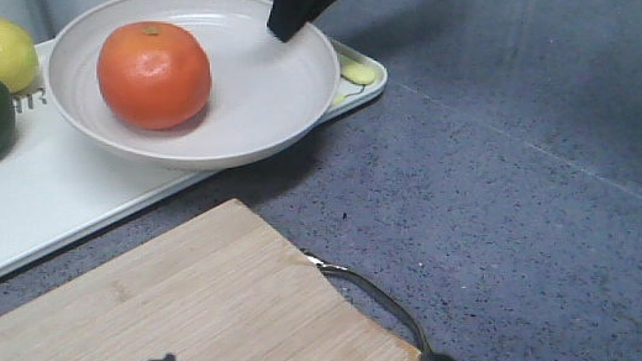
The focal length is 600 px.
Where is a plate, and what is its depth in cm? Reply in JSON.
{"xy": [246, 125], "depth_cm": 43.5}
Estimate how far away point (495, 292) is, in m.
0.350
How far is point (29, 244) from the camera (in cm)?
39.0
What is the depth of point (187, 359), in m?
0.306
